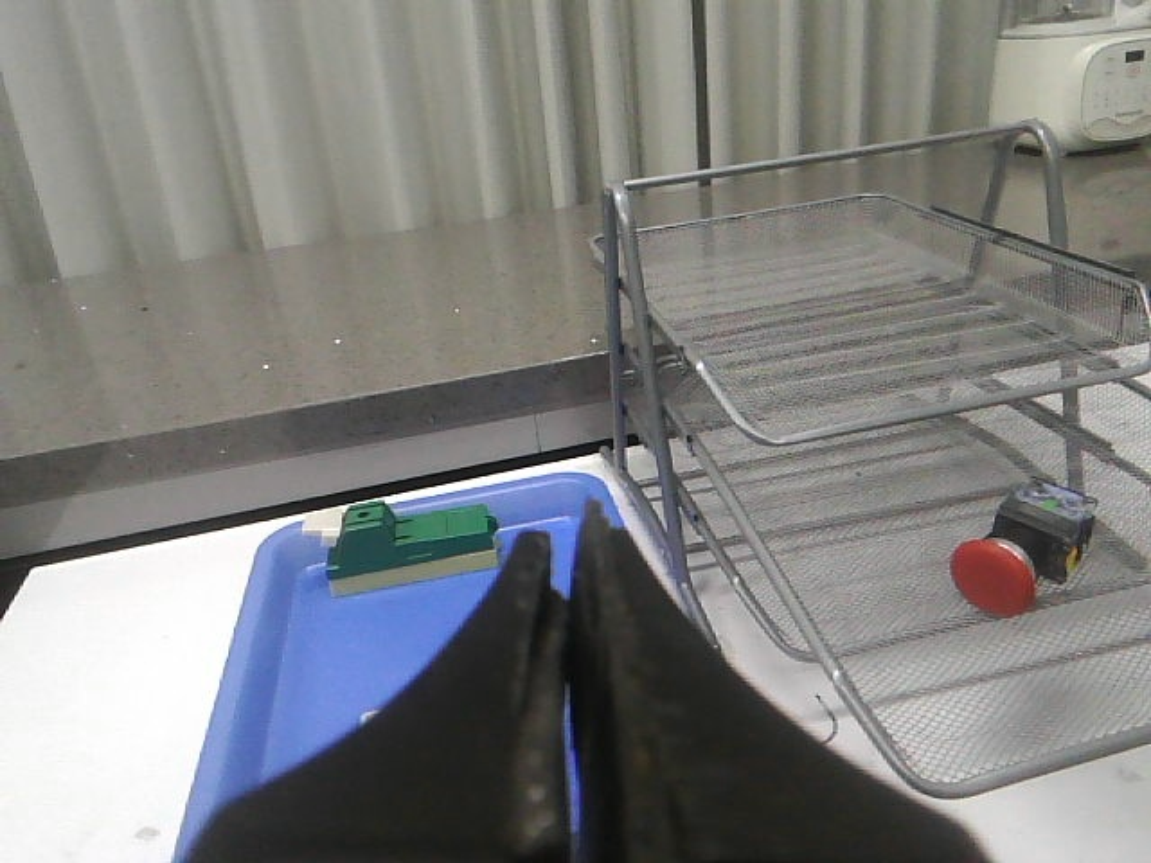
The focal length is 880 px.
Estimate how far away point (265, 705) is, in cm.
52.1
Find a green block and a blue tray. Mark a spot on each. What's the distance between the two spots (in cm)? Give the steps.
Green block: at (385, 549), depth ≈ 61.5 cm
Blue tray: at (317, 660), depth ≈ 56.0 cm
Gap across the image ≈ 6.8 cm
Depth gap = 61.5 - 56.0 = 5.5 cm
Straight-line distance = √(gap across the image² + depth gap²) = √(6.8² + 5.5²) = 8.7 cm
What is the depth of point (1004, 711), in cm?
46.9
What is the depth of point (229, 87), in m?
1.127
